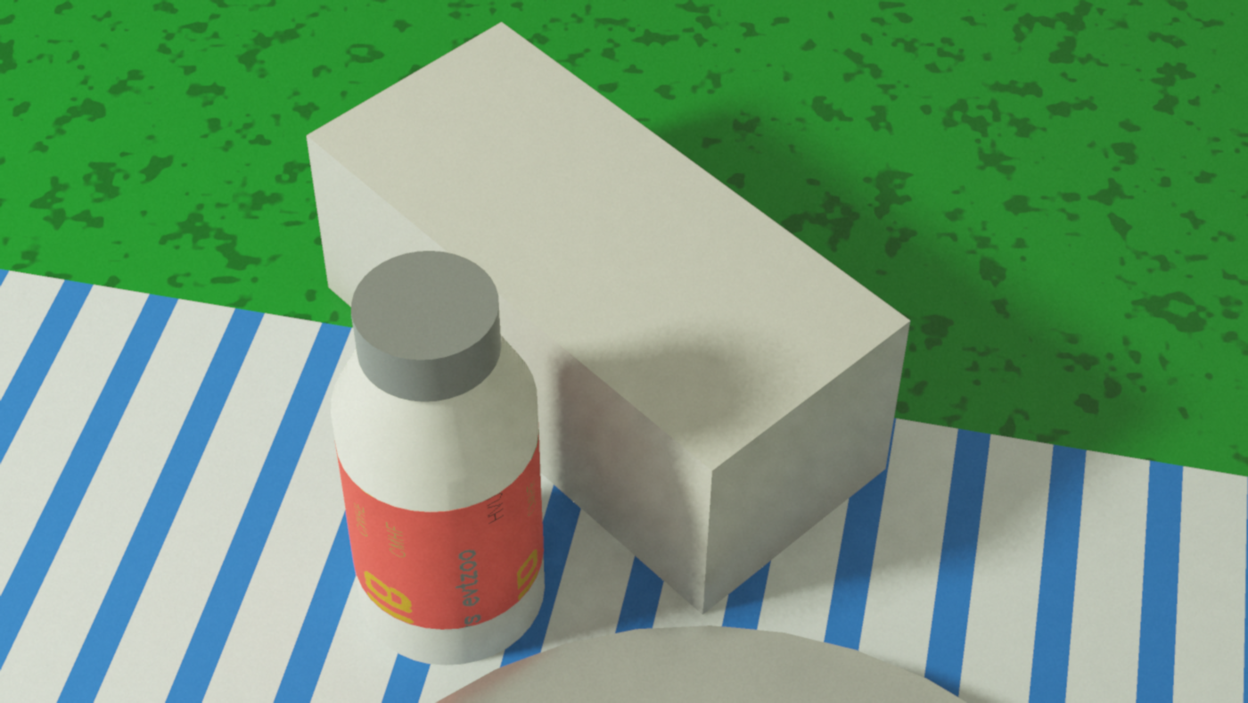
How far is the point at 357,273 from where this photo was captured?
539mm

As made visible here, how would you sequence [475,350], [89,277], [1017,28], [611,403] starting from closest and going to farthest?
[475,350] < [611,403] < [89,277] < [1017,28]

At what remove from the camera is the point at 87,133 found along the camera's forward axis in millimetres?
599

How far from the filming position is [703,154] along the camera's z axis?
59.5 centimetres

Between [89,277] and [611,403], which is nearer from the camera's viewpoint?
[611,403]

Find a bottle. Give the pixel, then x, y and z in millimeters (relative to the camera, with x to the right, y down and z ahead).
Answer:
(439, 462), at (-38, 23, 427)

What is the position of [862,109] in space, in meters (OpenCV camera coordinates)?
(0.070, -0.071, 0.608)

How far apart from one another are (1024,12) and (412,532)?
0.29 metres

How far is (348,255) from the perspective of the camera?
537mm

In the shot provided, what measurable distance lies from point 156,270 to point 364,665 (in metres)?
0.14

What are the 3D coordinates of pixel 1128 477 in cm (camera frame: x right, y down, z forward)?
(12.6, 3.2, 51.9)

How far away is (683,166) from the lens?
511mm

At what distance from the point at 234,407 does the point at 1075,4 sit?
28.9cm

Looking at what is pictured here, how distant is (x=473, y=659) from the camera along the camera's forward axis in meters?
0.48

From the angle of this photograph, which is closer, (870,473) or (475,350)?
(475,350)

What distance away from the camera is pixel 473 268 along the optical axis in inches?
16.80

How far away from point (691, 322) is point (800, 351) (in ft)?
0.09

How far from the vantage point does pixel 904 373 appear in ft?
1.78
